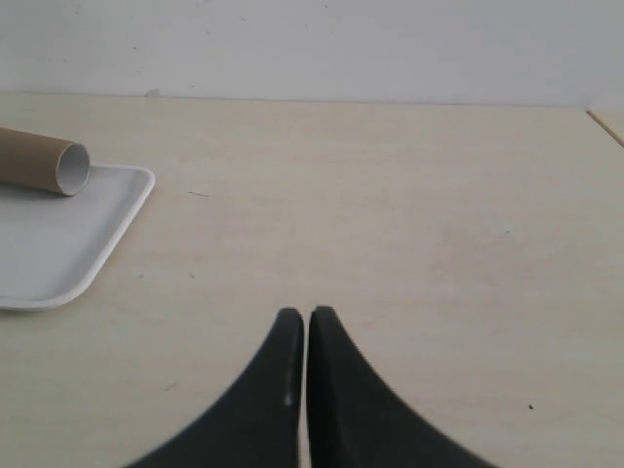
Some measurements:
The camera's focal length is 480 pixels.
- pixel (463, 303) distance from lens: 364 mm
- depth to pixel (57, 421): 281 mm
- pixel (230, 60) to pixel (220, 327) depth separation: 313 mm
